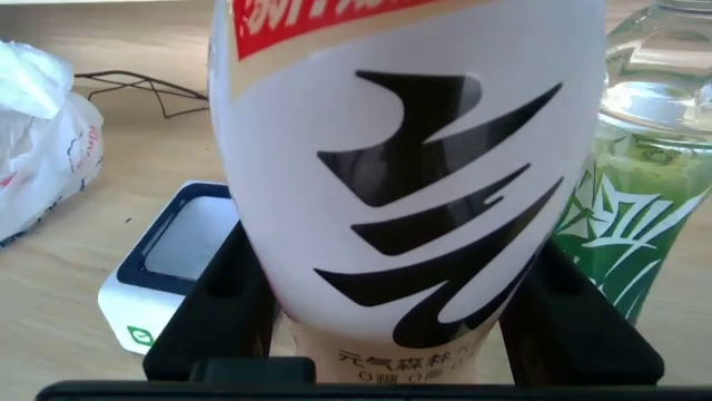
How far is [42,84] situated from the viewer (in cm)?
37.9

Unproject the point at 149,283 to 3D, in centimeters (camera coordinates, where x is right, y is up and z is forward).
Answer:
(-12.2, -4.9, 21.3)

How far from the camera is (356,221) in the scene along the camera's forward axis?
6.1cm

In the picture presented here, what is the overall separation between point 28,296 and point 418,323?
0.340 m

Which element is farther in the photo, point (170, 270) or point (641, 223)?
point (170, 270)

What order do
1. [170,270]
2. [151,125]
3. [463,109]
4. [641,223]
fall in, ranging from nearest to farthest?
[463,109] → [641,223] → [170,270] → [151,125]

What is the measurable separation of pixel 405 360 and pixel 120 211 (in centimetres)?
36.4

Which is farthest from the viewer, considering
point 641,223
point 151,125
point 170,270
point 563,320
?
point 151,125

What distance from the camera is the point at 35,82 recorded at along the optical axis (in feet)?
1.247

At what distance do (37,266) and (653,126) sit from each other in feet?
1.375

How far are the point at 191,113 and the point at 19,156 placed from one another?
0.220 m

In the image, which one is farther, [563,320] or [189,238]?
[189,238]

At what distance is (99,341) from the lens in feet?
0.796

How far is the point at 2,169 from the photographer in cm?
31.4

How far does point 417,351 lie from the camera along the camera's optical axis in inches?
3.07

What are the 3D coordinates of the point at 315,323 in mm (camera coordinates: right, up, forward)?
(-8, -27, 78)

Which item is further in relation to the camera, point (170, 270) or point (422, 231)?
point (170, 270)

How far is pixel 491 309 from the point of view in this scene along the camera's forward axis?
78 mm

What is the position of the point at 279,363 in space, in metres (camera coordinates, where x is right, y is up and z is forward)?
(-0.013, -0.028, 0.061)

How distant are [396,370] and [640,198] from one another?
0.118m

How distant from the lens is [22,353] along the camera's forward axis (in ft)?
0.789

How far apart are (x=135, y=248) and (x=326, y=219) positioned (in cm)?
22.0

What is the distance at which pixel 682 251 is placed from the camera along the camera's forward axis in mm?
273
